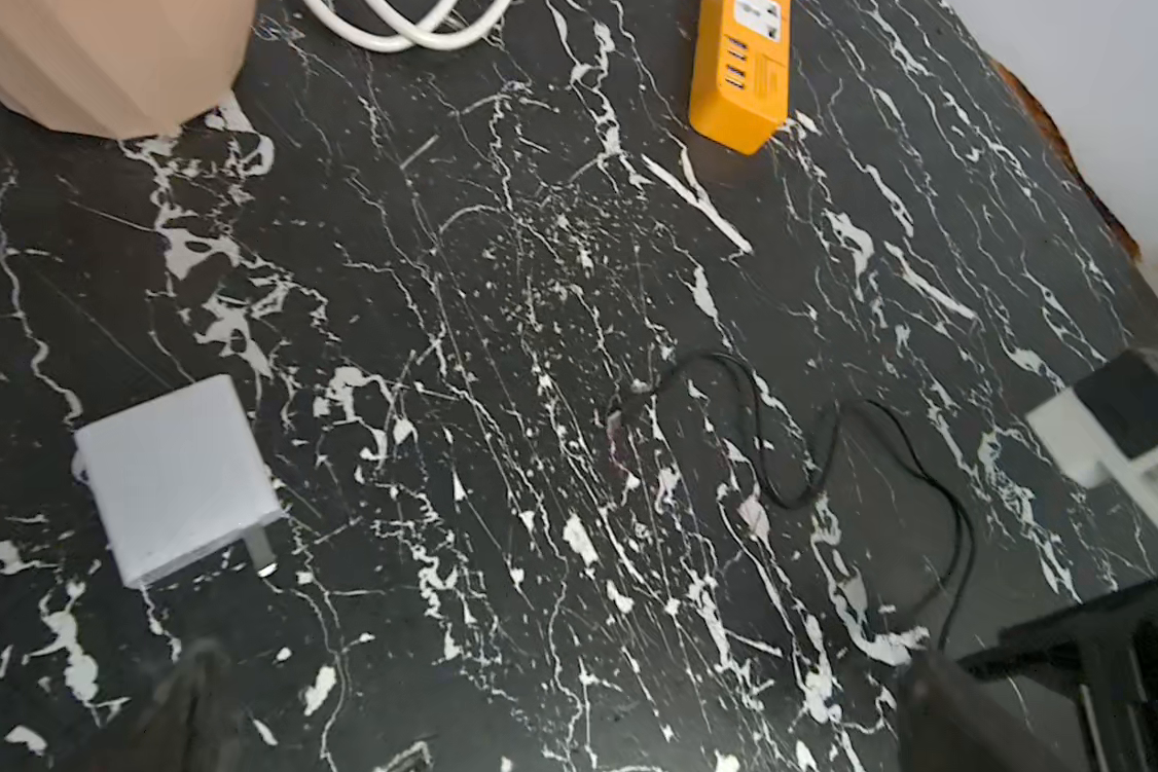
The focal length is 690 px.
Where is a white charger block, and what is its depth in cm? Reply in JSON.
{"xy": [183, 486], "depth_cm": 23.2}
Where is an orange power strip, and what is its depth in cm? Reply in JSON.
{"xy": [738, 110], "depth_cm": 39.9}
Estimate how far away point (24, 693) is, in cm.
21.8
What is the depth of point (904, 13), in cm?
55.3
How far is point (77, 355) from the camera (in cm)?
25.8
